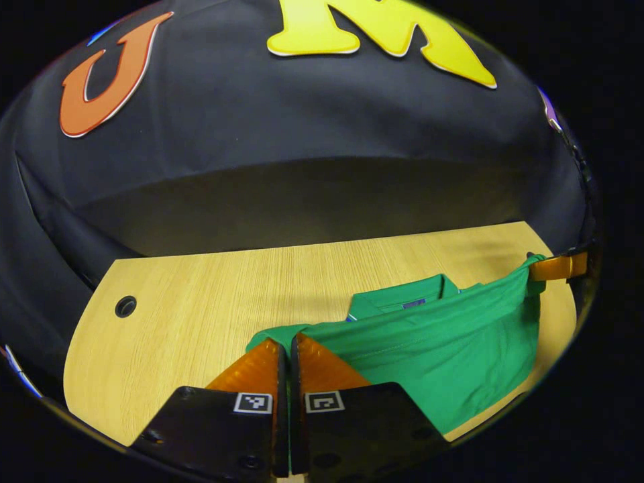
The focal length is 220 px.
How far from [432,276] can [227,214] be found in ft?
1.06

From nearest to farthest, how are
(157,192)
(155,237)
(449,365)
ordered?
(449,365)
(157,192)
(155,237)

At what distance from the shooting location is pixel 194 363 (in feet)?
0.59

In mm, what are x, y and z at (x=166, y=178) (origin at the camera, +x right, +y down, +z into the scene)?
(-209, -102, 226)

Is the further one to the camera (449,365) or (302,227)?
(302,227)

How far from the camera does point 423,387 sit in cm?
15.3

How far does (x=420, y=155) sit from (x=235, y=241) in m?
0.32

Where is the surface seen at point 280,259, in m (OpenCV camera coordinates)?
(-0.064, 0.031, 0.328)

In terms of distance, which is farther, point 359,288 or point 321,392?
point 359,288

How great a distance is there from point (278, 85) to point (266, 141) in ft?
0.27

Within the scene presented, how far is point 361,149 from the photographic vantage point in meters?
0.24

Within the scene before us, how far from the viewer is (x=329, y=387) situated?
0.249 feet

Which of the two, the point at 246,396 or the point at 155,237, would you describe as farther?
the point at 155,237

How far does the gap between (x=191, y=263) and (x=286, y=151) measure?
0.27 meters

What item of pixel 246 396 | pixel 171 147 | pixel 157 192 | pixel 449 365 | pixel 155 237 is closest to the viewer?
pixel 246 396

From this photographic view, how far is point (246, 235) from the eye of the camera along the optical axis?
1.055 ft

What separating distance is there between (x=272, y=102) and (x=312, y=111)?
4.7cm

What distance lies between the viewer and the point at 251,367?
8.9cm

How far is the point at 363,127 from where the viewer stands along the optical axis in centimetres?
21.7

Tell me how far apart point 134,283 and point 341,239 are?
1.277 feet

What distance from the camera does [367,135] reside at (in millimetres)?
225

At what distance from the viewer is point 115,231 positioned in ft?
0.90

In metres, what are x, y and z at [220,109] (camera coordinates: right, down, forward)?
(-0.110, -0.178, 0.185)
